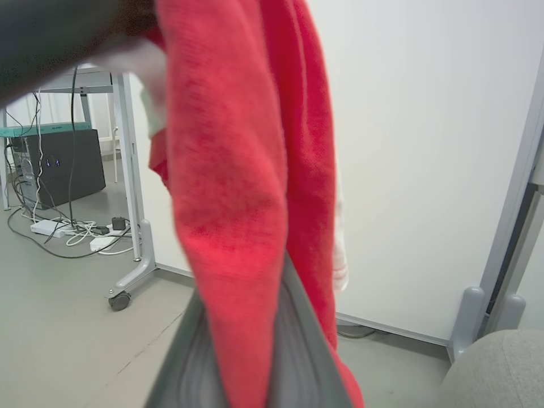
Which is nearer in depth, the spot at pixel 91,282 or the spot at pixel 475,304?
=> The spot at pixel 475,304
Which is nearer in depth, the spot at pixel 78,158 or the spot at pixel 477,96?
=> The spot at pixel 477,96
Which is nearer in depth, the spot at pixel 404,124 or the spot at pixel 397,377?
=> The spot at pixel 404,124
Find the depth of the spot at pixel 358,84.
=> About 59.6 cm
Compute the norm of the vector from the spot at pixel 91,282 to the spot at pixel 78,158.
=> About 127.0 cm
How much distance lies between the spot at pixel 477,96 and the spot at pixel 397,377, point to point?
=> About 65.4 cm
